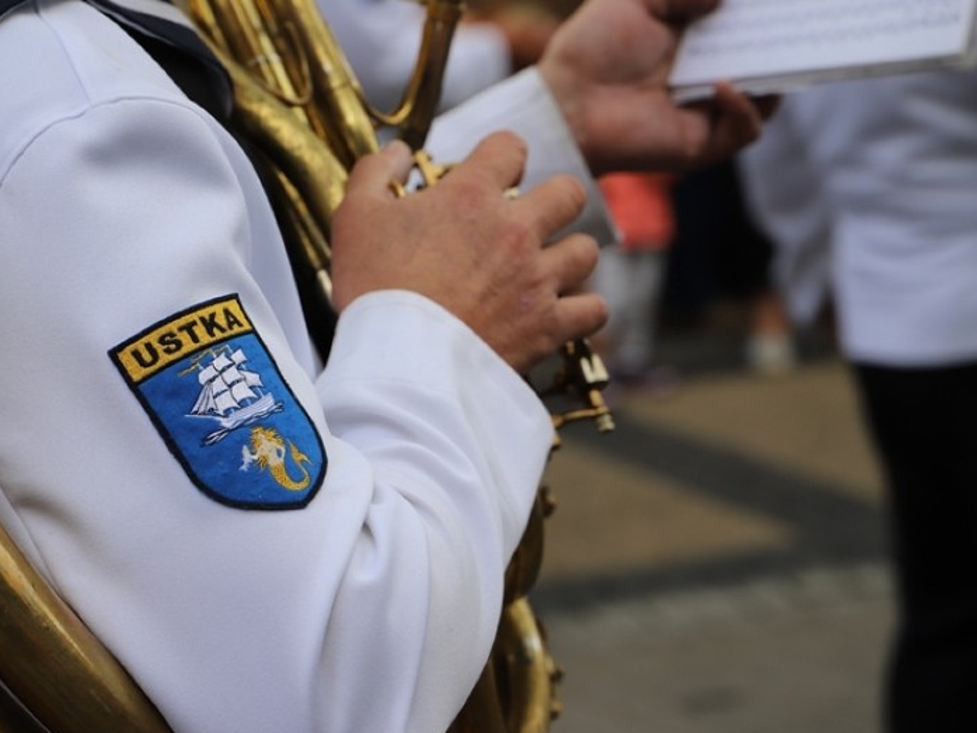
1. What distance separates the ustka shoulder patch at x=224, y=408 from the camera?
Along the camera's viewing axis, the ustka shoulder patch at x=224, y=408 is 1055 mm out.
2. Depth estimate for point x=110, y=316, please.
The estimated depth of point x=110, y=316 from the camera is 1035 mm.
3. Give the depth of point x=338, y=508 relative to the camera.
The distance between the lens and point x=338, y=508 is 1066 mm.
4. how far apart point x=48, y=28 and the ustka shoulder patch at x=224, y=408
The distance separating point x=48, y=28 and the ustka shoulder patch at x=224, y=408 is roughly 174 mm.
